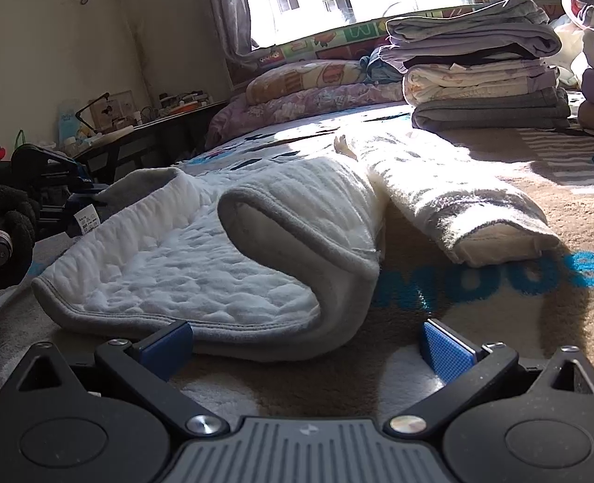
3D distance between the surface at column 112, row 65 and the surface at column 72, row 231	84.6 in.
distant one of the surface at column 319, row 261, the surface at column 408, row 293	The surface at column 408, row 293.
camera-nearest of the surface at column 112, row 65 and the surface at column 467, row 0	The surface at column 467, row 0.
camera proximity the surface at column 72, row 231 vs the surface at column 318, row 223	The surface at column 318, row 223.
sensor-to-surface at column 531, row 76 distance	14.2 in.
